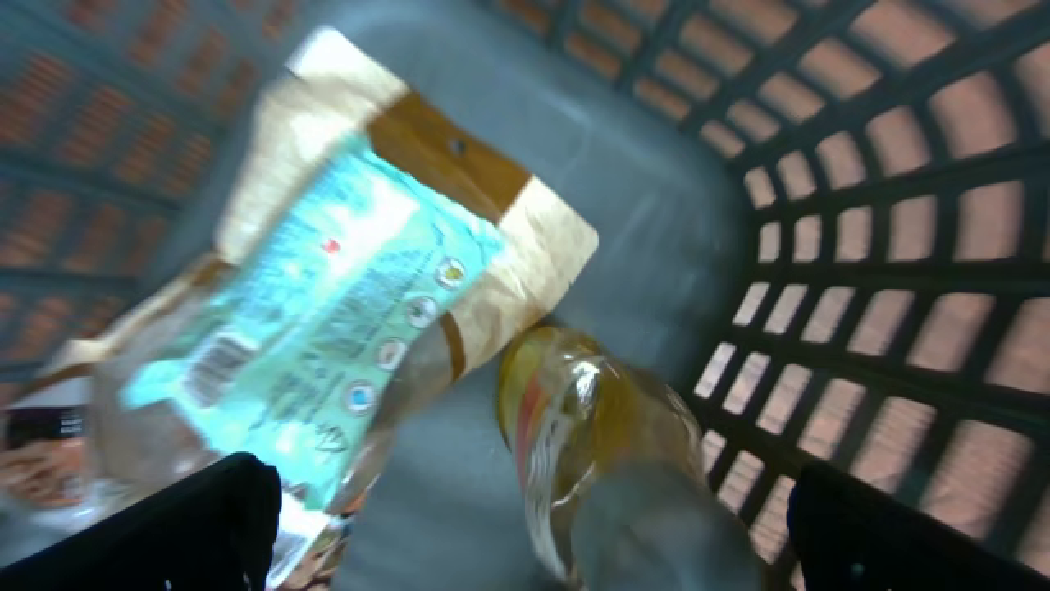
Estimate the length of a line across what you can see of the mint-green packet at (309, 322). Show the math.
Real size ≈ 12.3 cm
Opposite edges: (221, 452), (409, 177)
Size in pixels = √((409 - 221)² + (452 - 177)²) = 333 px
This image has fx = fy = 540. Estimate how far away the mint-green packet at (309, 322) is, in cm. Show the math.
Depth = focal length · real size / size in pixels = 540 · 12.3 / 333 = 19.9 cm
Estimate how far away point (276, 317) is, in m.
0.192
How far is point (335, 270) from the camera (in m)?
0.199
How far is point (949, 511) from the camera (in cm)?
12.6
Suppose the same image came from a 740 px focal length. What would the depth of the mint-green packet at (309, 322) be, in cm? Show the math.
Depth = focal length · real size / size in pixels = 740 · 12.3 / 333 = 27.3 cm
